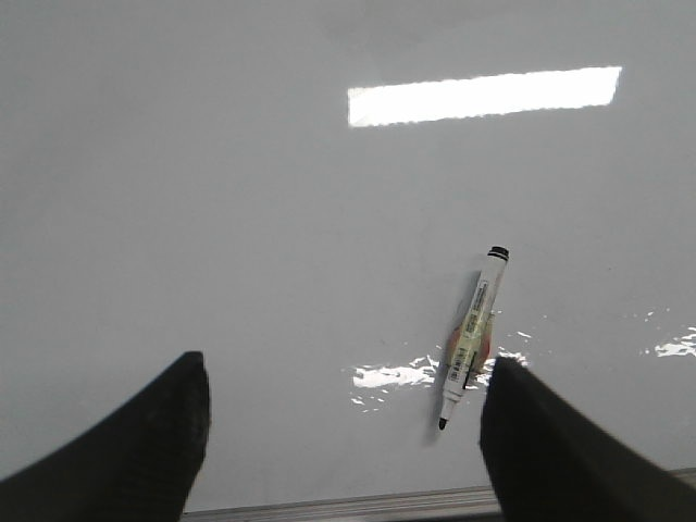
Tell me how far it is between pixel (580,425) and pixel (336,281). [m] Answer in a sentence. The segment joining pixel (580,425) and pixel (336,281) has a length of 0.327m.
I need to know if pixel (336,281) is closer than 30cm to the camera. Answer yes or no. no
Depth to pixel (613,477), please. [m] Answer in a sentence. The camera is separated from pixel (613,477) by 0.072m.
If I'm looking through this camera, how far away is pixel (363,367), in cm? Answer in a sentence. Pixel (363,367) sits 39.6cm from the camera.
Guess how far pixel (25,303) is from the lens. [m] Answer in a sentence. From the lens, pixel (25,303) is about 0.391m away.
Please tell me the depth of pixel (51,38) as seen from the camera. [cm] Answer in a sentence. The distance from the camera to pixel (51,38) is 44.6cm.
